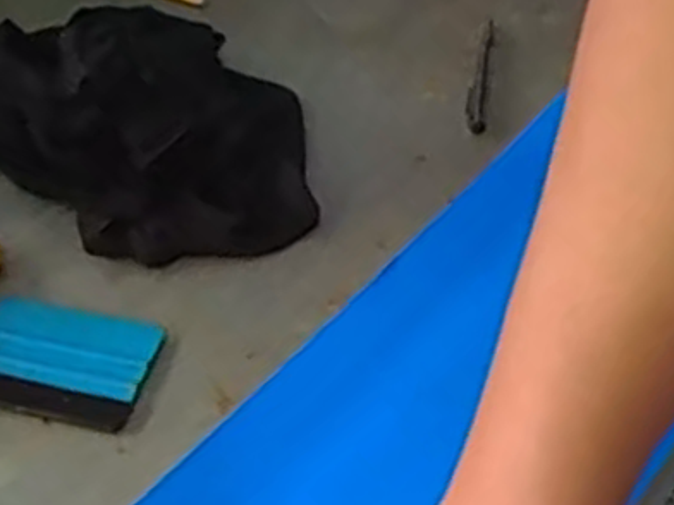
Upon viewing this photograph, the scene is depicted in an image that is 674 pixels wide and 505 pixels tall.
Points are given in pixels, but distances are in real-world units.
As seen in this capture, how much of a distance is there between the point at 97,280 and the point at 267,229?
0.103 metres

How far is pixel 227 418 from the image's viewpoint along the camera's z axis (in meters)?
0.531

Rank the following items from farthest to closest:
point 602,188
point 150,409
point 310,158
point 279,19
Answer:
point 279,19
point 310,158
point 150,409
point 602,188

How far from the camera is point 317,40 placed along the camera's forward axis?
0.782m

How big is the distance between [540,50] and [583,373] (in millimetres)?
492

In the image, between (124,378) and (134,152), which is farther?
(134,152)

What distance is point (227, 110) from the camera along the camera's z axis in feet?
2.201

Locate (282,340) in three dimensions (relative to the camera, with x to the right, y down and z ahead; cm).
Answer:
(-3.0, 4.9, 58.2)

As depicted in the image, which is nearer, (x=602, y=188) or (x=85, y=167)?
(x=602, y=188)

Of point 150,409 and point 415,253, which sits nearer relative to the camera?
point 150,409

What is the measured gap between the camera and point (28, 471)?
514 mm

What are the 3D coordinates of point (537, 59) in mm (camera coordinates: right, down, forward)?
(140, -134, 753)

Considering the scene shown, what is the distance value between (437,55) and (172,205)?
0.249m

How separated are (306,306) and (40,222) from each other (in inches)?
6.84

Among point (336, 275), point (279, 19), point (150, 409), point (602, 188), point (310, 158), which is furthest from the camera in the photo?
point (279, 19)

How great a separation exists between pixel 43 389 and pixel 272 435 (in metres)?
0.123

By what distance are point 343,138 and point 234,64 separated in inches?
3.95

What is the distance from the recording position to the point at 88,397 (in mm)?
541

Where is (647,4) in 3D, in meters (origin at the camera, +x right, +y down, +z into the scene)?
(0.090, -0.072, 0.314)

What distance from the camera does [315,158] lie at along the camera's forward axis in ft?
2.243

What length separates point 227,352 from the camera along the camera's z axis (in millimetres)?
572

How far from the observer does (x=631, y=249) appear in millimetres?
310

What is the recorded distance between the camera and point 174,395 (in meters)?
0.551
